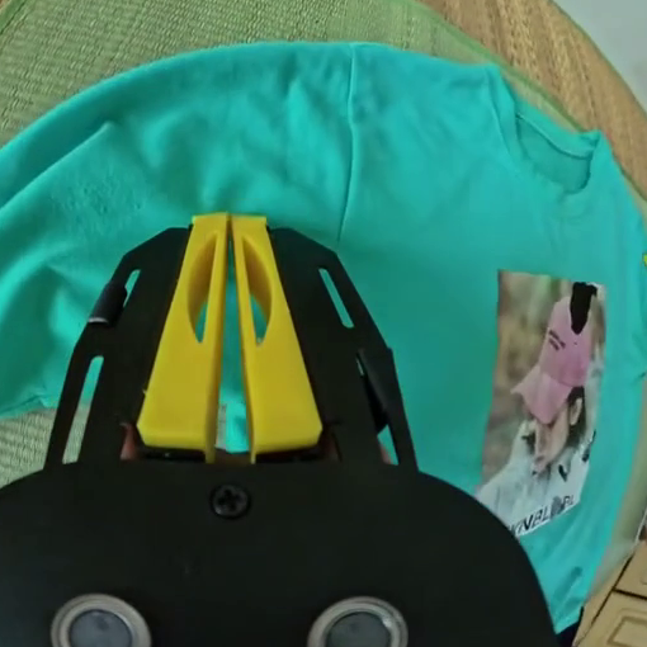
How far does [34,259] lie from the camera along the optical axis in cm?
13.2

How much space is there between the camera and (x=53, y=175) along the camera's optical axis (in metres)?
0.130

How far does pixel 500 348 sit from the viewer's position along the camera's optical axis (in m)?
0.285

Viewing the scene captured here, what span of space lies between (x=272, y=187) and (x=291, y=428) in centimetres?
15.9

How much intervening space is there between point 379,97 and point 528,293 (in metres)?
0.209

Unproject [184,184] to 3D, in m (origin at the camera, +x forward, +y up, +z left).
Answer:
(0.168, 0.072, 0.072)

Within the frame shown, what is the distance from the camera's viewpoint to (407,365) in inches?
9.61

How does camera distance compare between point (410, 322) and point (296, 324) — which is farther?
point (410, 322)

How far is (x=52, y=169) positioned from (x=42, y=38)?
4.52 inches

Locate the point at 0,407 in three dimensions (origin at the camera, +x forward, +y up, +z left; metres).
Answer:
(0.131, -0.054, 0.155)

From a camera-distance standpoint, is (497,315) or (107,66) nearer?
(107,66)

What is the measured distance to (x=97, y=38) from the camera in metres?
0.145

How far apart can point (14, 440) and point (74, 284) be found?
9.9 centimetres

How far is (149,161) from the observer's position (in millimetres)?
155

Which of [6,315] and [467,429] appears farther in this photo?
[467,429]

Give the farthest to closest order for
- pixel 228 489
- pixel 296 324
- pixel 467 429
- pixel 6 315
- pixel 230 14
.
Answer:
pixel 467 429
pixel 230 14
pixel 6 315
pixel 296 324
pixel 228 489

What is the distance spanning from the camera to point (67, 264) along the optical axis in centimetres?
13.9

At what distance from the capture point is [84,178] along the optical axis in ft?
0.450

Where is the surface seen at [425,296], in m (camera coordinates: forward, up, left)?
(0.249, 0.017, -0.071)

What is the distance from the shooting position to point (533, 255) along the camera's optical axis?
0.304 meters

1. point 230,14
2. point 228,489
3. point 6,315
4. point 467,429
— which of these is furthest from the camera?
point 467,429

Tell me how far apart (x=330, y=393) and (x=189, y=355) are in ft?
0.104

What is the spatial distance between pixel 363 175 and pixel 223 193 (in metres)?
0.095
